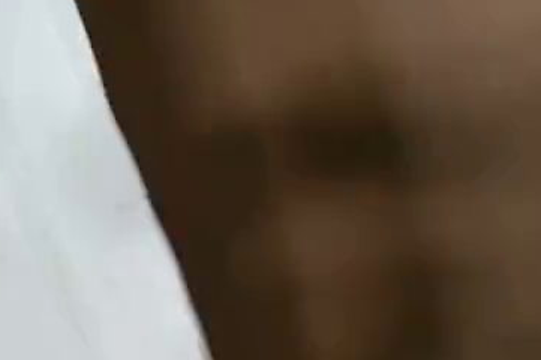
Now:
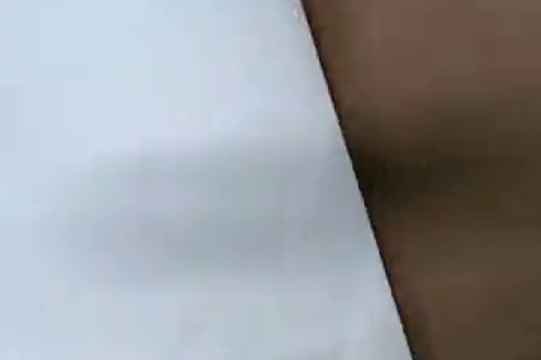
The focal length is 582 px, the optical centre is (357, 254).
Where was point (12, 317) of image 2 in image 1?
out of view
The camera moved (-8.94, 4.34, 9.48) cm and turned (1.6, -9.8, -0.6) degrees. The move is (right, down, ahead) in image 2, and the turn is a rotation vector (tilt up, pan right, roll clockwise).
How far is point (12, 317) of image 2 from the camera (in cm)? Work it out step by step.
Same point in image 1: out of view, so can't triangulate
Depth: about 14.9 cm
